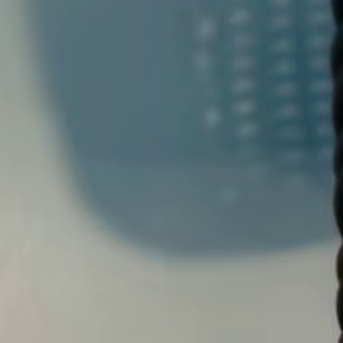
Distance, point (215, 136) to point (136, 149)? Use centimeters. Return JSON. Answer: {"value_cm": 2}
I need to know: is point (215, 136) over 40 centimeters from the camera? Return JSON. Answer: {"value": false}
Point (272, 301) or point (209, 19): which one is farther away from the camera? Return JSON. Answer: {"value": "point (272, 301)"}
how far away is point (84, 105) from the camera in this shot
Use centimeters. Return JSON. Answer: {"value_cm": 19}
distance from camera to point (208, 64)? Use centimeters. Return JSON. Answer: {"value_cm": 20}
